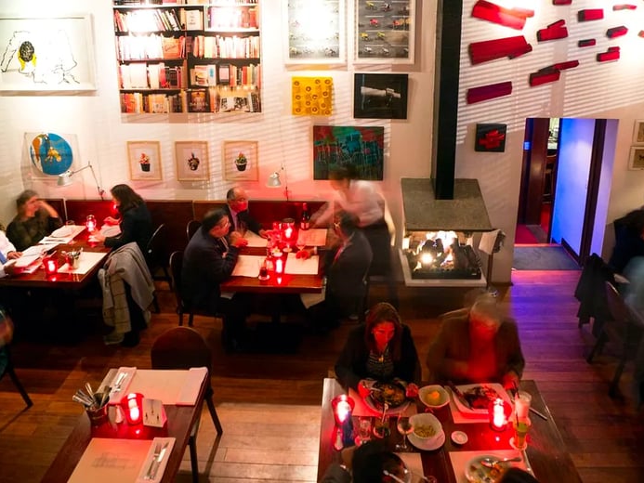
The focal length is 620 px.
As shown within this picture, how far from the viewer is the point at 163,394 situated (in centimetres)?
370

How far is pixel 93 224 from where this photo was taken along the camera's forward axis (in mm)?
6584

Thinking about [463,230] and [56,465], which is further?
[463,230]

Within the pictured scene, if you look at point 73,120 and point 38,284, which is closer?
point 38,284

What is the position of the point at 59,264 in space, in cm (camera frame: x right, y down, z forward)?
(-241, 21, 569)

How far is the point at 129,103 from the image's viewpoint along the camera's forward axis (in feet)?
21.9

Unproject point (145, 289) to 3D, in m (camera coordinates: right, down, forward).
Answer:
(-1.65, 0.45, 5.79)

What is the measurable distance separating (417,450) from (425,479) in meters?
0.24

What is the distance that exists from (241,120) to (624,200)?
4.25 m

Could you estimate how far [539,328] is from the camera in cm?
612

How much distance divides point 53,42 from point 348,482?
5.75m

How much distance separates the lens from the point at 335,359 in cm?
557

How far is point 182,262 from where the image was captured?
17.8ft

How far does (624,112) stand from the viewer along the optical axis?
21.1 feet

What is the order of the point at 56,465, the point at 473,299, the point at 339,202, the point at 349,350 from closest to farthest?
the point at 56,465 → the point at 349,350 → the point at 473,299 → the point at 339,202

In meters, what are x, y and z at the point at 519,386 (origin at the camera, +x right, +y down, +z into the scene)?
(1.19, 0.88, 3.72)

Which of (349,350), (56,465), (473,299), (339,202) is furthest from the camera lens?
(339,202)

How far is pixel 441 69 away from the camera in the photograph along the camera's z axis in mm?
5705

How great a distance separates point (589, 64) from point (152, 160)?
473cm

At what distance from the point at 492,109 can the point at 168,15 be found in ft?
11.4

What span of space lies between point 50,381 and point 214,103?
10.5 ft

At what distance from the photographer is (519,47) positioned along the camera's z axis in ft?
20.5

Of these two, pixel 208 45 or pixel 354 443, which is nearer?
pixel 354 443
